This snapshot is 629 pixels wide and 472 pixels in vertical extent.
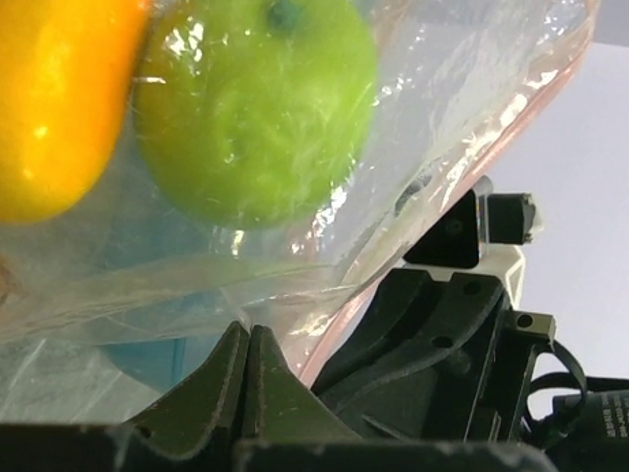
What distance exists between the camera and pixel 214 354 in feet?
0.38

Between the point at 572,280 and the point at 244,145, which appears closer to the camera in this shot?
the point at 244,145

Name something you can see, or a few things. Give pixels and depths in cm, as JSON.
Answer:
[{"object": "green apple", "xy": [257, 85], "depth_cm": 14.5}]

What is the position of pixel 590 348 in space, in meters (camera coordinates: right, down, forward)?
(0.369, 0.152, 0.732)

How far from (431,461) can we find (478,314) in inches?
7.27

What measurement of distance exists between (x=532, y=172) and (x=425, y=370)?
0.67 m

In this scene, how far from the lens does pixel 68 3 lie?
11.4cm

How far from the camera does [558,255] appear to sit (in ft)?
2.51

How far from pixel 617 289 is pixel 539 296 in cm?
9.9

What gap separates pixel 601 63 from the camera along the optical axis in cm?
81.7

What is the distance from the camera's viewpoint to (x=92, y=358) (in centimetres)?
31.0

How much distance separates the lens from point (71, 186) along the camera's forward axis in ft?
0.42

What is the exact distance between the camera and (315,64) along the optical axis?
0.481 feet

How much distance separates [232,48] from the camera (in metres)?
0.14

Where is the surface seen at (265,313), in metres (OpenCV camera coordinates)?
(-0.015, 0.023, 0.157)

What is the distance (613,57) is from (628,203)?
218mm

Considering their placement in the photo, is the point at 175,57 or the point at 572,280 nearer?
the point at 175,57

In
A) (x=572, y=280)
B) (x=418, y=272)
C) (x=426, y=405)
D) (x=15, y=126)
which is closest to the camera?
(x=15, y=126)
